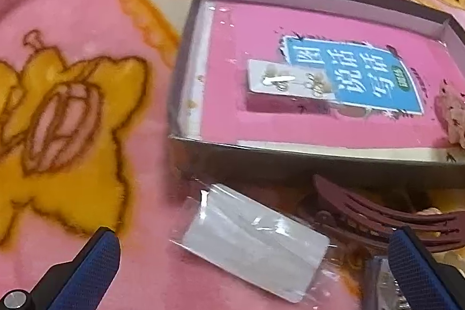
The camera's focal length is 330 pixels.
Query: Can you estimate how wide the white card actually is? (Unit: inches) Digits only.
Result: 1.6
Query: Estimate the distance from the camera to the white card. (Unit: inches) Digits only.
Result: 6.5
